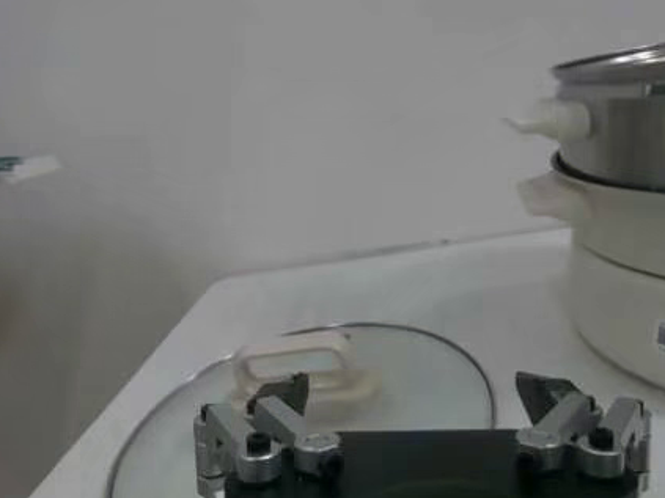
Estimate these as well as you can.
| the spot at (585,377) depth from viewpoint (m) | 0.370 |
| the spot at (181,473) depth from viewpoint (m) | 0.370 |
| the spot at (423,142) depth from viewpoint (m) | 0.663 |
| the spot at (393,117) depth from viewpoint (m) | 0.656 |
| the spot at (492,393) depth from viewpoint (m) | 0.373 |
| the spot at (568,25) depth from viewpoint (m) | 0.593 |
